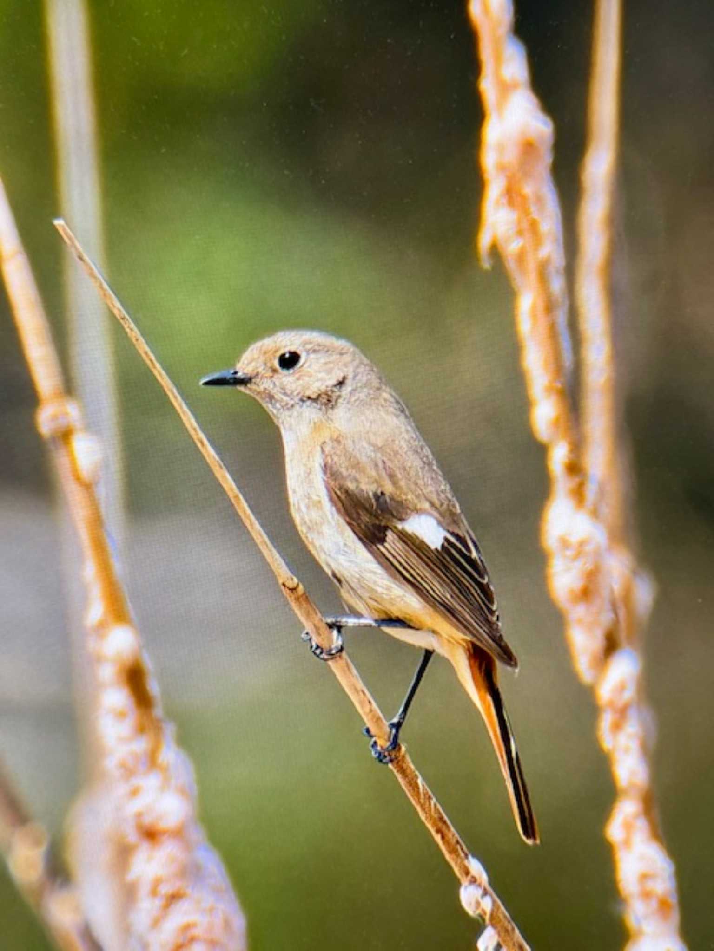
In the real world, how long is the small bird at (384,520), in mm? Answer: 134 millimeters
Quick one: depth of the small bird at (384,520), in mm? Answer: 391 millimeters
